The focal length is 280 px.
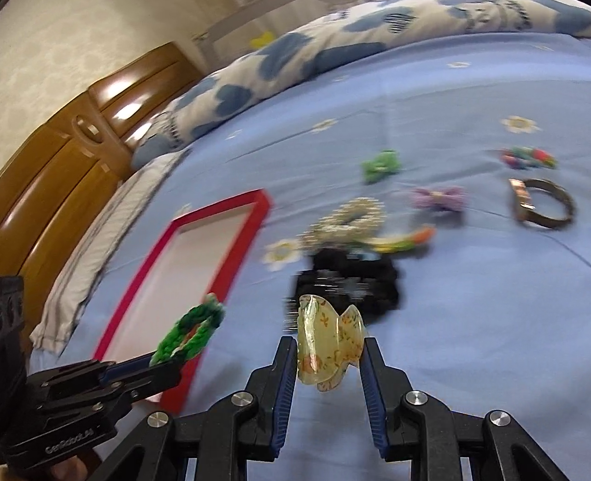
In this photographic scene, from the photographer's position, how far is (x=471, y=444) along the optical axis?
0.164 feet

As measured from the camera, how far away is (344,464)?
0.398 feet

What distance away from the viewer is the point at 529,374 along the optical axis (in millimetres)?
104

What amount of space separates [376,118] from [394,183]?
190 millimetres

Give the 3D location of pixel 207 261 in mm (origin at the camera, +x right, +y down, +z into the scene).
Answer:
(-115, 26, 360)

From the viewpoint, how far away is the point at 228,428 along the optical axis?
0.060 meters

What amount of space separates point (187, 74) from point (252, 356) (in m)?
1.819

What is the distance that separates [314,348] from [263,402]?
39mm

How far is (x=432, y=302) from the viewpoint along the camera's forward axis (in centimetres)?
17.2

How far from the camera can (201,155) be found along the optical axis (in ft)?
2.564

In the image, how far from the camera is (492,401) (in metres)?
0.106

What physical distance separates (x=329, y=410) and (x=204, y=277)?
0.238 metres

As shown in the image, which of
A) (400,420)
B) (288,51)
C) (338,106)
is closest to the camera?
(400,420)

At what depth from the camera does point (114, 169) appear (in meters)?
1.041

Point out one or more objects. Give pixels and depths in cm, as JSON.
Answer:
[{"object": "black scrunchie", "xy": [365, 288], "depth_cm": 19.4}]

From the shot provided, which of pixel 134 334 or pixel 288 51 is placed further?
pixel 288 51

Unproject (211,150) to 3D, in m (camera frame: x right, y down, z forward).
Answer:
(-0.242, -0.259, 0.758)

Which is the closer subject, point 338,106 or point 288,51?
point 338,106
